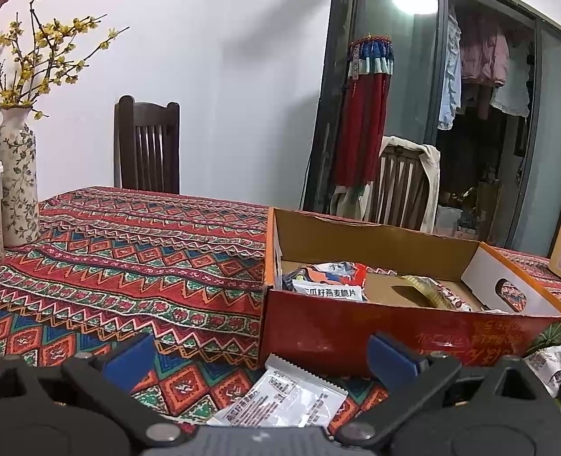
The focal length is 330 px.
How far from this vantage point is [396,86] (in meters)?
1.922

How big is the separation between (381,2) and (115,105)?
1886 mm

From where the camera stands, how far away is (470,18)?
217.7 cm

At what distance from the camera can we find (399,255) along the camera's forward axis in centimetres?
44.5

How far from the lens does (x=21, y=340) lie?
19.7cm

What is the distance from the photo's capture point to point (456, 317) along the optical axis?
218mm

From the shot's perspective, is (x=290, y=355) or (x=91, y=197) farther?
(x=91, y=197)

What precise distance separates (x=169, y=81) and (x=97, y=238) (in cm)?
86.8

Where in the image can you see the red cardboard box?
(378,326)

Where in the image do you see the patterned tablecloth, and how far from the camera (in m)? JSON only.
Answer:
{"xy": [111, 277], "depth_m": 0.327}

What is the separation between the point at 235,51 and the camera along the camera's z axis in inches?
68.43

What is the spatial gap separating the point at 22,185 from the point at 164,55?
33.01 inches

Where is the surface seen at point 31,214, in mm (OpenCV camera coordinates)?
(-338, -26, 363)

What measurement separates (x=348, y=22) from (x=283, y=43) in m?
0.412

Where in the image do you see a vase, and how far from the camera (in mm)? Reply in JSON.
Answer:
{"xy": [16, 179], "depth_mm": 329}

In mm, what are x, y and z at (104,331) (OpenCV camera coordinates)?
(-146, 85, 239)

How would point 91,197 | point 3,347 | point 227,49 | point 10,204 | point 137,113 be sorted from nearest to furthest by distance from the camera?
point 3,347, point 10,204, point 91,197, point 137,113, point 227,49

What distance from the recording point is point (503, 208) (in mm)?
3162

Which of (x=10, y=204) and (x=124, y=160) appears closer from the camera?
(x=10, y=204)

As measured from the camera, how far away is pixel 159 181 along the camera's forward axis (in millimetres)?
1069

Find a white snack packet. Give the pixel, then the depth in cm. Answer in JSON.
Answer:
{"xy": [284, 402], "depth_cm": 19.0}
